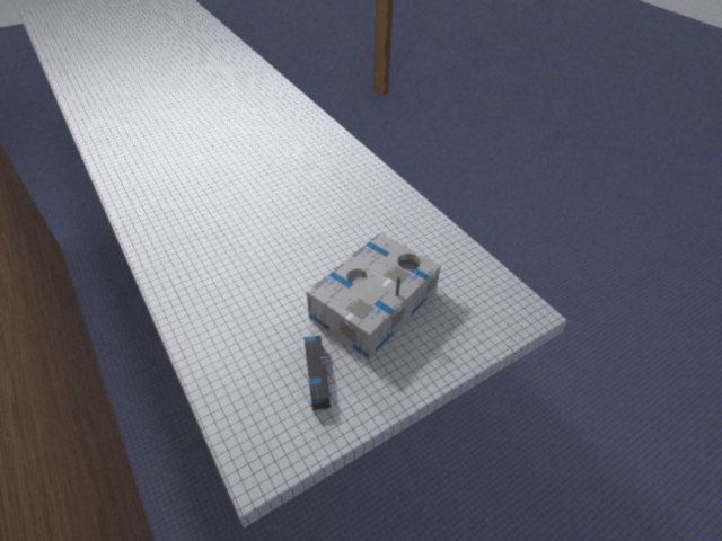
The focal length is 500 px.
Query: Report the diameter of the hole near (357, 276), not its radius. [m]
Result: 0.029
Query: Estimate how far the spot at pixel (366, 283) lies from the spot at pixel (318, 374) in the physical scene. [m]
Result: 0.141
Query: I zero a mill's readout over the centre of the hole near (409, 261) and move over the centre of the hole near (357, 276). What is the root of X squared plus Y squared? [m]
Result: 0.080
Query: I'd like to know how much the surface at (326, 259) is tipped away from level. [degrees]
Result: 0
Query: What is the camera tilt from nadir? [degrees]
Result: 44
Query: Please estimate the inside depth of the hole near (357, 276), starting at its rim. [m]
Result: 0.011
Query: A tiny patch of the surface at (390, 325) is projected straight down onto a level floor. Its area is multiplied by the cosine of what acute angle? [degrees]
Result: 90
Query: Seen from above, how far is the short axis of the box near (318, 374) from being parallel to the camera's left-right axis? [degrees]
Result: 11
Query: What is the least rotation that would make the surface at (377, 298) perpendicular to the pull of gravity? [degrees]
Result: 0
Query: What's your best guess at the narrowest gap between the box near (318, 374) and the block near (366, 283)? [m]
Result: 0.022
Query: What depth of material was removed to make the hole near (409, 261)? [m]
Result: 0.021
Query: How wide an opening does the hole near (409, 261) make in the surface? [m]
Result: 0.034
